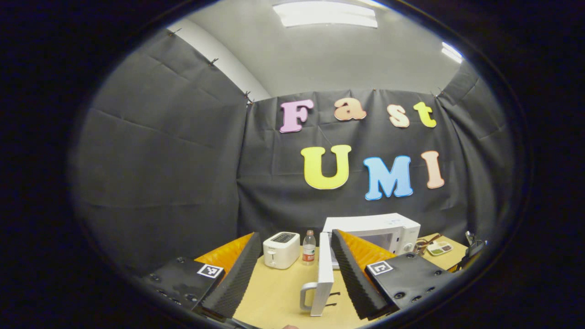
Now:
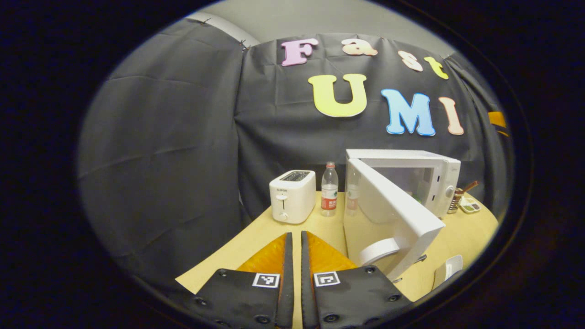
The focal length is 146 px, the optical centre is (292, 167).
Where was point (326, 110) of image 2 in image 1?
[313, 183]
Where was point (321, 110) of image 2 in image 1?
[309, 183]
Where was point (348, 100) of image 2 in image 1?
[332, 173]
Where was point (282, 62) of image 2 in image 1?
[280, 128]
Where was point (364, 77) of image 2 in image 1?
[349, 148]
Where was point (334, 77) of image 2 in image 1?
[323, 150]
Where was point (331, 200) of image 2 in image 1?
[309, 255]
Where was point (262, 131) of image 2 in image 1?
[260, 195]
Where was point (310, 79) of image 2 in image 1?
[302, 151]
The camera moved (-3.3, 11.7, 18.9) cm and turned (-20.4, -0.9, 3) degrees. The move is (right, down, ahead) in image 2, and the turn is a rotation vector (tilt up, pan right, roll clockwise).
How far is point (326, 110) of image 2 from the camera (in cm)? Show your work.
In image 1: (313, 183)
Lens distortion: too large to triangulate
Depth by eye ~ 72.8 cm
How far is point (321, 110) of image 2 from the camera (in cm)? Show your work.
In image 1: (309, 183)
Lens distortion: too large to triangulate
Depth by eye ~ 73.5 cm
